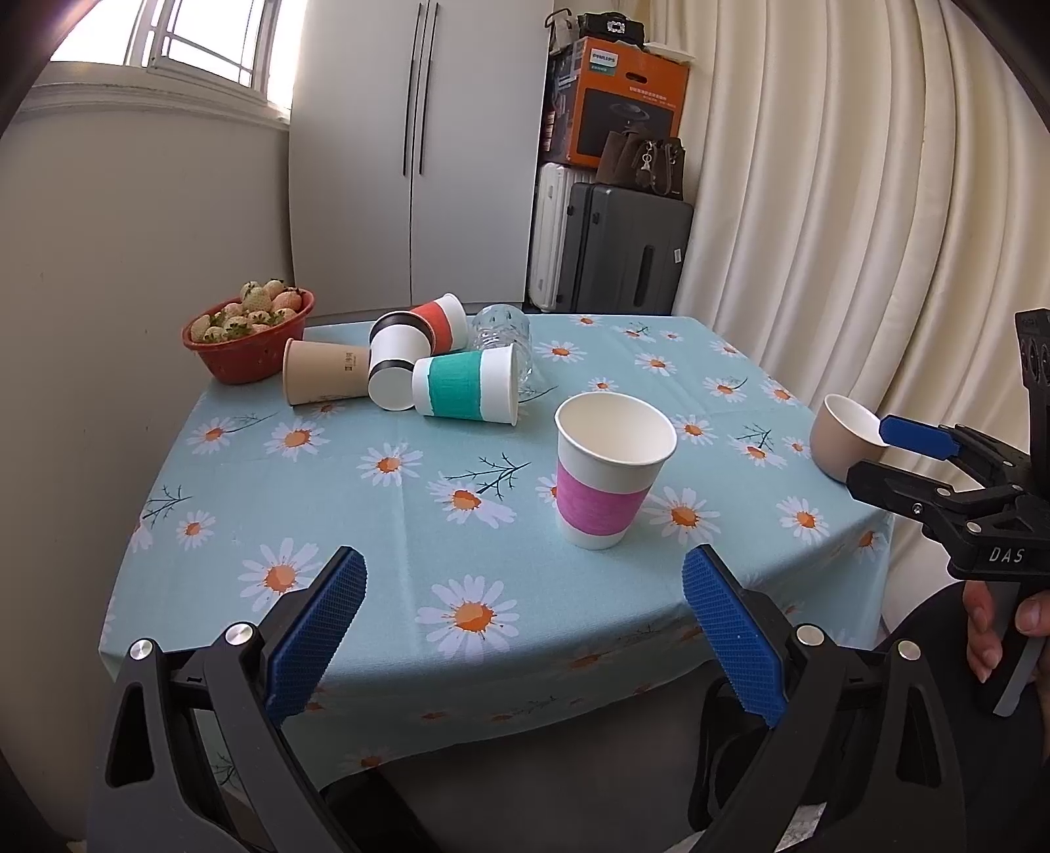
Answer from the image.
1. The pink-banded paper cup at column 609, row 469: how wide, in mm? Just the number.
63
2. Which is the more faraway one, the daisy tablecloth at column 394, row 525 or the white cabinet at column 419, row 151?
white cabinet
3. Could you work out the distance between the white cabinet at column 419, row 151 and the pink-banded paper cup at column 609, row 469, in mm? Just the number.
1582
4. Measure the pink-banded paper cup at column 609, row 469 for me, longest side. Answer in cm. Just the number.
10.3
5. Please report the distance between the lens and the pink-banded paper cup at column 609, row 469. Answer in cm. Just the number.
22.2
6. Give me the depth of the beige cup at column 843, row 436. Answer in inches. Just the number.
12.9
